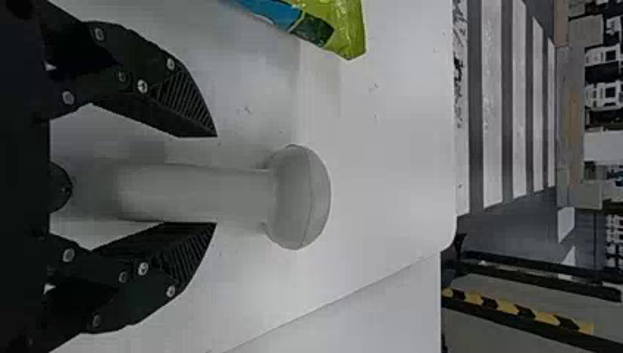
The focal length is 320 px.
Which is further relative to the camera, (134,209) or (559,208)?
(559,208)

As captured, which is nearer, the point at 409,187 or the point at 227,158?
the point at 227,158

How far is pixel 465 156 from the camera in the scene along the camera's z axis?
247.6cm

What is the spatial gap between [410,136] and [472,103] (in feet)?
8.21

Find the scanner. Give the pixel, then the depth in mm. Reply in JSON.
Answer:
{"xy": [296, 197], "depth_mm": 191}

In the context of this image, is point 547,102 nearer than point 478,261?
No

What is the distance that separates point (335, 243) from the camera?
30.9cm

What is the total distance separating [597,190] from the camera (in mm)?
5151

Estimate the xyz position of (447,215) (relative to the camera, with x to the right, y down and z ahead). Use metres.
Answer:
(0.198, 0.061, 0.481)

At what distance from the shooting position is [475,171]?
8.625 ft

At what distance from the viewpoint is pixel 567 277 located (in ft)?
19.55

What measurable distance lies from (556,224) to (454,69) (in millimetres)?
4445

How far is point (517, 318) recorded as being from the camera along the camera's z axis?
116.4 centimetres

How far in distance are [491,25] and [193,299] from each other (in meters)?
3.49

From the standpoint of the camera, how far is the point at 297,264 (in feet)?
0.90

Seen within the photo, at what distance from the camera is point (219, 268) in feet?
0.74

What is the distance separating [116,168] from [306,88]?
164mm

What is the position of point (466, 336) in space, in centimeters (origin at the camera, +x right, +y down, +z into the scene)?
(96.1, 103.2, 203.0)
